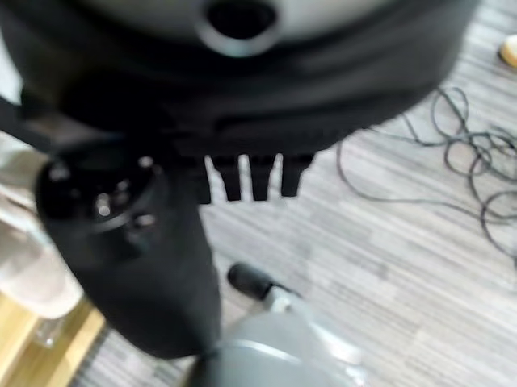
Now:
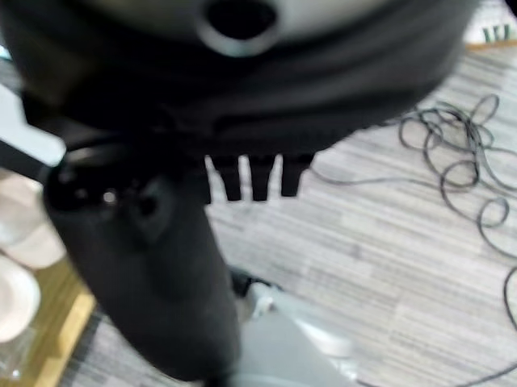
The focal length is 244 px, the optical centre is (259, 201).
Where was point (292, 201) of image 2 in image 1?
[322, 211]
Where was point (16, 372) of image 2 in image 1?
[49, 340]
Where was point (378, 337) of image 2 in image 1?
[393, 360]
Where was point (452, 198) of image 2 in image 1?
[492, 229]
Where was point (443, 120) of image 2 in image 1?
[493, 146]
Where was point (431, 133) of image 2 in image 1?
[479, 158]
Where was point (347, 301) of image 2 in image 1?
[366, 320]
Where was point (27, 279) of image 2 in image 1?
hidden
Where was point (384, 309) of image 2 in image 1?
[403, 333]
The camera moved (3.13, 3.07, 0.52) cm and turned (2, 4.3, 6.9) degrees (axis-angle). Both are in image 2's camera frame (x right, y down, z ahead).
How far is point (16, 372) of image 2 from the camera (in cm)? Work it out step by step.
In image 1: (49, 340)
Lens distortion: too large to triangulate
Estimated depth: about 41.4 cm
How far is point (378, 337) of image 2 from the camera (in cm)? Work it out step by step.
In image 1: (393, 360)
Lens distortion: small
With the camera's turn undone = (393, 360) rotated by (-2, -4.3, -6.9) degrees = (391, 350)
Disparity in x = 391 - 378 = 13 px
Pixels from centre = 391 - 259 = 132 px
Depth = (focal length * move right - pixels from centre * move ahead) / disparity = (244 * 3.13 - 132 * 0.52) / 13 = (763.72 - 68.64) / 13 = 695.08 / 13 = 53.5 cm
